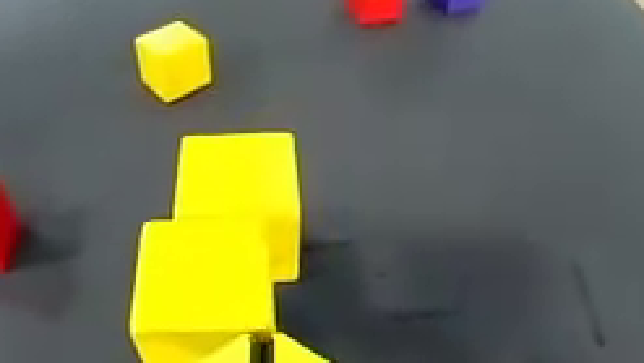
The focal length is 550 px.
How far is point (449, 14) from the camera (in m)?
0.375
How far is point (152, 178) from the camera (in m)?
0.261
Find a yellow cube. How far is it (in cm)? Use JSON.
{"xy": [233, 173], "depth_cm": 13.8}
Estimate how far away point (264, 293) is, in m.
0.115
